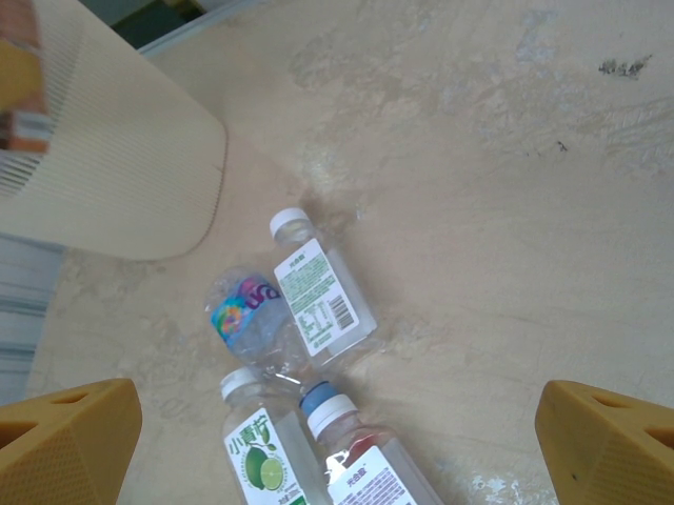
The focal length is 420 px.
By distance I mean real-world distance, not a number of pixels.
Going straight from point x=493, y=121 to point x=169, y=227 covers 14.1 inches.
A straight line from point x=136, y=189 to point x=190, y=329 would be 6.7 inches long.
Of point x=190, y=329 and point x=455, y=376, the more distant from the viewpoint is point x=190, y=329.
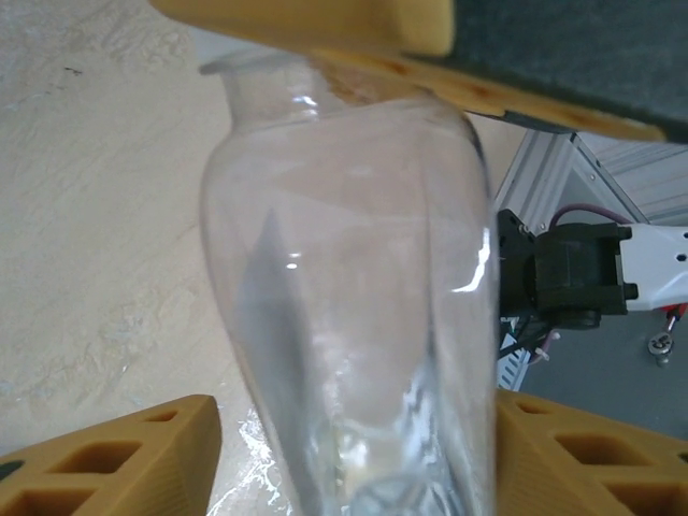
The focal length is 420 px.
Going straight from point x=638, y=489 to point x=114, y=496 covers 2.8 inches.
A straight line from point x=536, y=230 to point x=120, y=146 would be 18.4 inches long.
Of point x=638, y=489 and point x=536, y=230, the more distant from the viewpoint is point x=536, y=230.
